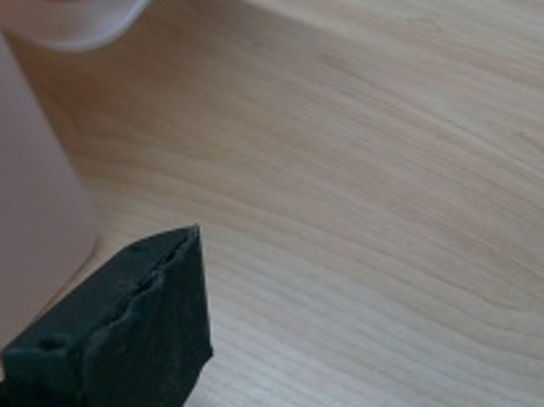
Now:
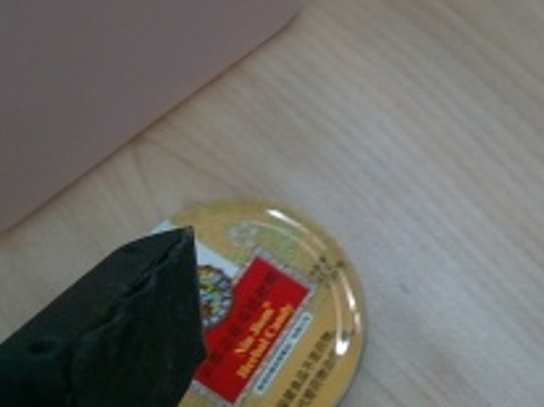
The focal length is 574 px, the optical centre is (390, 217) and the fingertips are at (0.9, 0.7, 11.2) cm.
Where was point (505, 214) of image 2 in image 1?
[320, 346]
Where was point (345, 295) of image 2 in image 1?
out of view
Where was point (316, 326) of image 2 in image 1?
out of view
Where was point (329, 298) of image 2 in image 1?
out of view
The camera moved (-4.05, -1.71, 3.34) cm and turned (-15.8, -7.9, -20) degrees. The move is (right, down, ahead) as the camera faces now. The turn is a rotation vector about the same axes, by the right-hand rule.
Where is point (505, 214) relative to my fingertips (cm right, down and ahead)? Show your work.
Match in image 1: (320, 346)
Lens distortion: small
Corrected for the turn = (320, 346) rotated by (15.8, 7.9, 20) degrees = (387, 171)
Parallax in x = 387 − 505 = -118 px
Pixels from centre = 387 − 390 = -3 px
Depth = (focal length × move right − pixels from centre × move ahead) ÷ parallax = (574 × (-4.05) − (-3) × 3.34) ÷ (-118) = (-2324.7 − (-10.02)) ÷ (-118) = -2314.68 ÷ (-118) = 19.6 cm
Right of the camera = (x − centre x) × depth ÷ focal length = (505 − 390) × 19.6 ÷ 574 = 3.9 cm
Down from the camera = (y − centre y) × depth ÷ focal length = (214 − 217) × 19.6 ÷ 574 = -0.1 cm
From the fingertips = (right, down, depth) − fingertips = (3.9, -0.1, 19.6) − (0.9, 0.7, 11.2) = (3.0, -0.8, 8.4) cm
Between the fingers? no
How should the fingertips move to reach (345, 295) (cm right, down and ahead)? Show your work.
Match in image 1: out of view, so can't triangulate
Depth ≈ 15.7 cm
Right of the camera = (x − centre x) × depth ÷ focal length = (345 − 390) × 15.7 ÷ 574 = -1.2 cm
Down from the camera = (y − centre y) × depth ÷ focal length = (295 − 217) × 15.7 ÷ 574 = 2.1 cm
From the fingertips = (right, down, depth) − fingertips = (-1.2, 2.1, 15.7) − (0.9, 0.7, 11.2) = (-2.1, 1.4, 4.5) cm
Between the fingers? no
